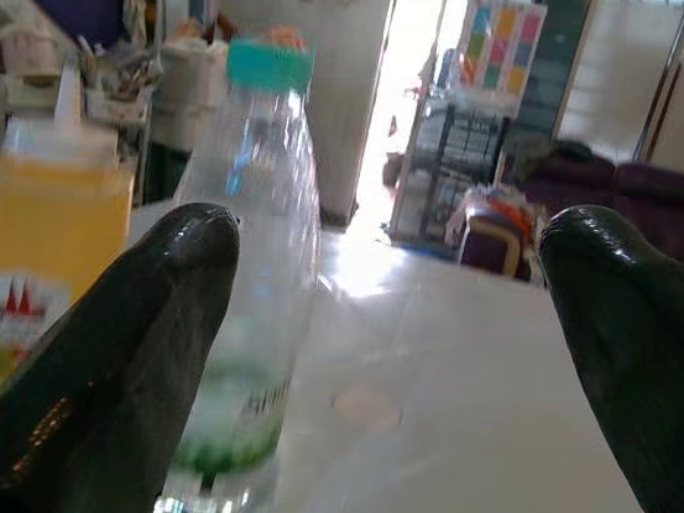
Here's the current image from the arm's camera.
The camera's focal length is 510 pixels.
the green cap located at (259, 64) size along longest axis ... 1.2 in.
